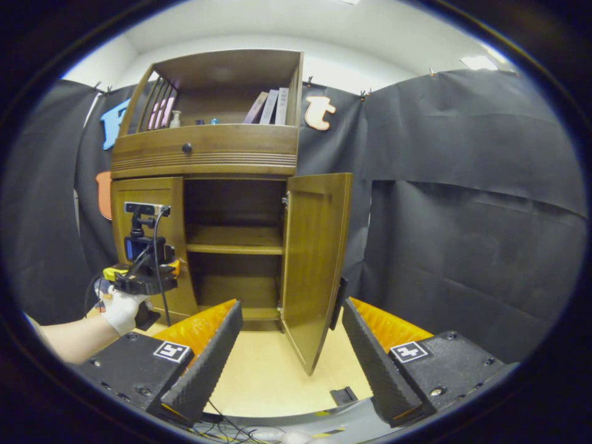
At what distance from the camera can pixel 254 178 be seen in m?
0.48

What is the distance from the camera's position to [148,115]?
0.49m

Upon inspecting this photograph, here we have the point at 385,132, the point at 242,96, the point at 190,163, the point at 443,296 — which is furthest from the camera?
the point at 385,132

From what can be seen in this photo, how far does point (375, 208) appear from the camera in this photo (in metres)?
1.14

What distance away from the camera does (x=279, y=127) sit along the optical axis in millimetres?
458

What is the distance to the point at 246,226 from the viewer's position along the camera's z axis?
793 mm

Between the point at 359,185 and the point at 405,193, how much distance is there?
36.2cm

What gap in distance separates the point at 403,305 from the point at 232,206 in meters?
0.97

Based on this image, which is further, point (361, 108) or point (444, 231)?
point (361, 108)

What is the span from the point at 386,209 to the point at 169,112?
1220 mm

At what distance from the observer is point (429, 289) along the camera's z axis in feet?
2.19

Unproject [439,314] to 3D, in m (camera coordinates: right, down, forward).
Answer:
(0.621, 0.443, 0.584)

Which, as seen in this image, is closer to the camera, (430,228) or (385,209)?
(430,228)

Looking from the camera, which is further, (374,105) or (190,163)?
(374,105)

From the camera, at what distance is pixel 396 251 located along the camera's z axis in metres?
0.90

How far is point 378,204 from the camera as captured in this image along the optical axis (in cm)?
110.9

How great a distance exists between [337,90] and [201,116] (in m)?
0.92

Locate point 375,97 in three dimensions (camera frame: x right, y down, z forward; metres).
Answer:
(0.533, -0.948, 0.986)

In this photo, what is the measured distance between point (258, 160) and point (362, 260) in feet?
3.45

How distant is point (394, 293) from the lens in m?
0.86

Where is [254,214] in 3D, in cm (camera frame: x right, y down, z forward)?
(-18.4, -3.6, 85.8)

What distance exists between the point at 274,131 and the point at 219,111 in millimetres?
533

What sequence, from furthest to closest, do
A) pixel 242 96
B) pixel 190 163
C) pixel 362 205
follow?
pixel 362 205
pixel 242 96
pixel 190 163
